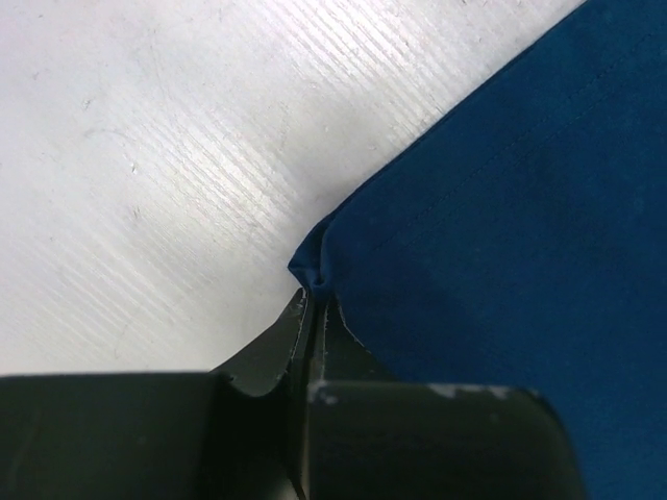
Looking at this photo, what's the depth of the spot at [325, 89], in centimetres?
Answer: 13.0cm
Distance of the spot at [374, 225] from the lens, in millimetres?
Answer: 144mm
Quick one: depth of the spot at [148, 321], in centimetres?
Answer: 15.9cm
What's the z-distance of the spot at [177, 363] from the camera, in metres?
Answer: 0.164m
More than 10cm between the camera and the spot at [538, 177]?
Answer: yes
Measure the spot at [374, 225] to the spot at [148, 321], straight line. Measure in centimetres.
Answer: 9.5cm
